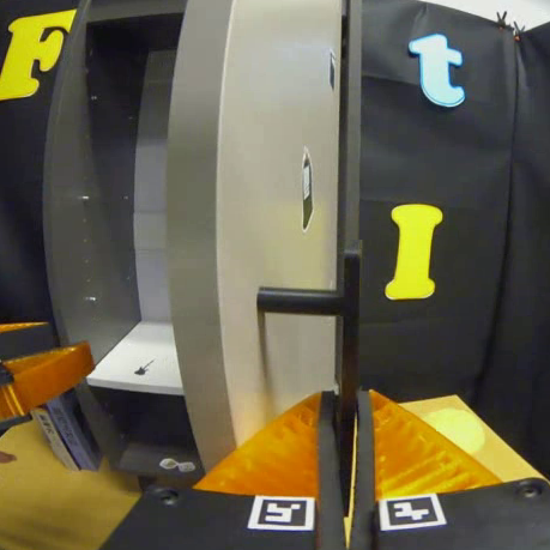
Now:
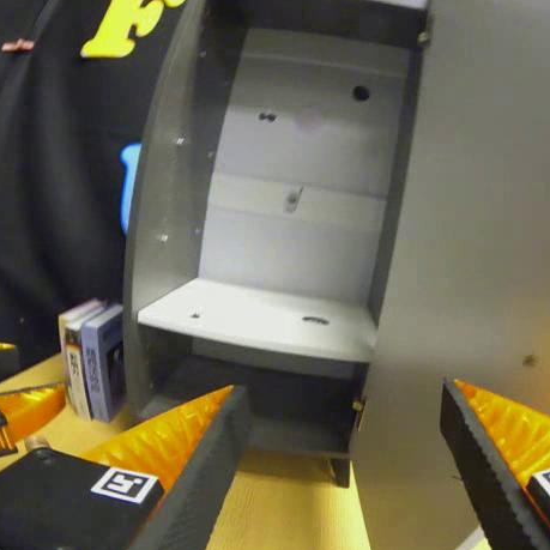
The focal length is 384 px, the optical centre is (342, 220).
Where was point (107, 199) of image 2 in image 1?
[38, 251]
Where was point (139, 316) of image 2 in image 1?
[87, 379]
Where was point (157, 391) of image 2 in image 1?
[129, 440]
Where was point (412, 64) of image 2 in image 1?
hidden
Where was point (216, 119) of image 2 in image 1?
[126, 155]
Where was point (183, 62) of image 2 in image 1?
[73, 105]
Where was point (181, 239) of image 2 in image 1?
[112, 288]
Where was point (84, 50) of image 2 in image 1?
out of view
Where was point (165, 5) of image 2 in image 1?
[64, 34]
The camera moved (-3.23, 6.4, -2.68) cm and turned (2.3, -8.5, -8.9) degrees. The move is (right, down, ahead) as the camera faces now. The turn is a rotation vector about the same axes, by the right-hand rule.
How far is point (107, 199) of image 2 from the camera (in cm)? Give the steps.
Same point in image 1: (38, 251)
Lens distortion: too large to triangulate
Depth by eye ≈ 85.8 cm
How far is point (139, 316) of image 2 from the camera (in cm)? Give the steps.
Same point in image 1: (87, 379)
Lens distortion: too large to triangulate
Depth by eye ≈ 47.1 cm
